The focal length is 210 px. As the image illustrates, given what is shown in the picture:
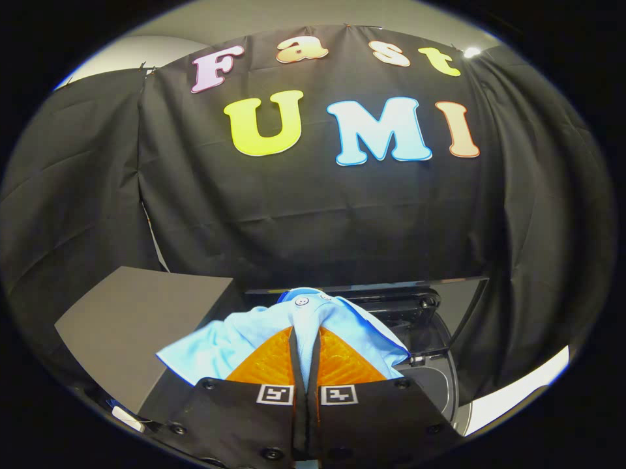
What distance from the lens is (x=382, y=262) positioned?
83.4 cm

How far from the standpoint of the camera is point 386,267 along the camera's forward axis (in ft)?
2.756

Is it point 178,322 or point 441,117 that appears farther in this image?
point 441,117

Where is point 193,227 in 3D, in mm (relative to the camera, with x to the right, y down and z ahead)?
(-540, -41, 865)

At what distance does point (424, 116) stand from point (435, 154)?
0.574 ft

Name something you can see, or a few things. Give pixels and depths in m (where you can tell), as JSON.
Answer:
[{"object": "dark washing machine", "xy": [441, 384]}, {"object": "flat grey panel", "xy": [141, 326], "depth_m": 0.194}, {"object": "light-blue cotton shirt", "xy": [251, 333]}]

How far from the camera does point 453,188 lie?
2.252ft

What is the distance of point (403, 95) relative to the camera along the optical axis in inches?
22.83

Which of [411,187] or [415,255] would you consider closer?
[411,187]

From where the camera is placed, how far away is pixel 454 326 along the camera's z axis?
27.2 cm

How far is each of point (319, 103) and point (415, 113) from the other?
14.27 inches

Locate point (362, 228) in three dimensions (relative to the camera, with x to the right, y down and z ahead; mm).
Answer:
(189, -28, 796)

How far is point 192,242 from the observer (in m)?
0.887

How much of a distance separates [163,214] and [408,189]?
1.041 meters

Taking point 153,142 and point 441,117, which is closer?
point 441,117

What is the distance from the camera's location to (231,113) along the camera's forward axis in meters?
0.706

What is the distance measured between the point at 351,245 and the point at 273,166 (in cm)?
46.6

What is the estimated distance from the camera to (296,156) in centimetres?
75.9
